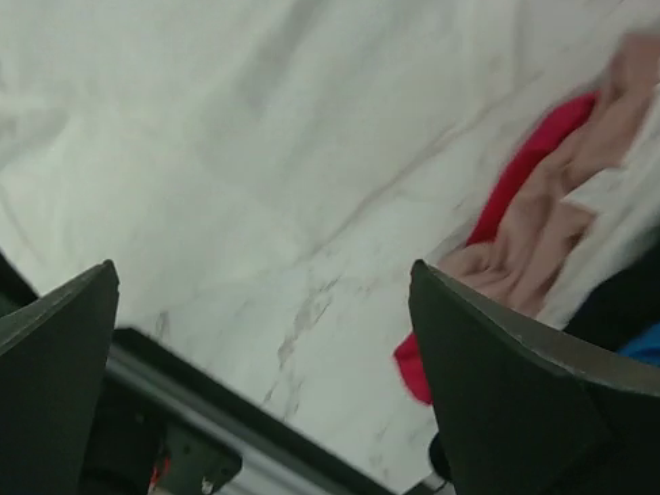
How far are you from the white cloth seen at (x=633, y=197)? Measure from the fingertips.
9 in
